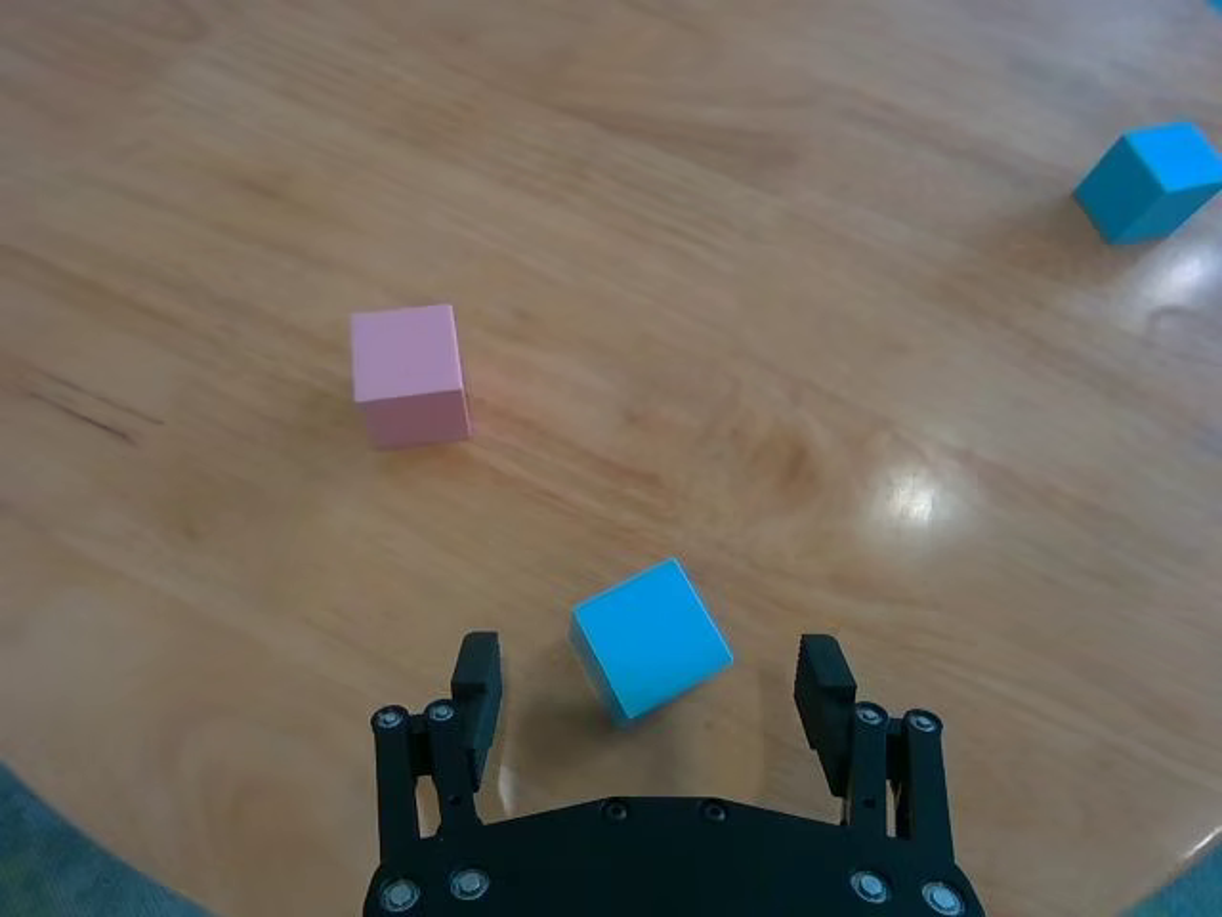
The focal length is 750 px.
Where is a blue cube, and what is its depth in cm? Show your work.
Location: (652, 637)
Edge pixels: (618, 585), (679, 696)
Span in the image = sqrt((679 - 618)**2 + (696 - 585)**2) = 127 px
Physical span ~ 3.0 cm
Distance from the camera = focal length * physical span / span in the image = 750 * 3.0 / 127 = 17.7 cm
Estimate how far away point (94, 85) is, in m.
0.287
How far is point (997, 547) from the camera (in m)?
0.235
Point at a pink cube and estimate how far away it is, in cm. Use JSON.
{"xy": [409, 375], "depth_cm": 20.9}
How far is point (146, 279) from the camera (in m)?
0.252
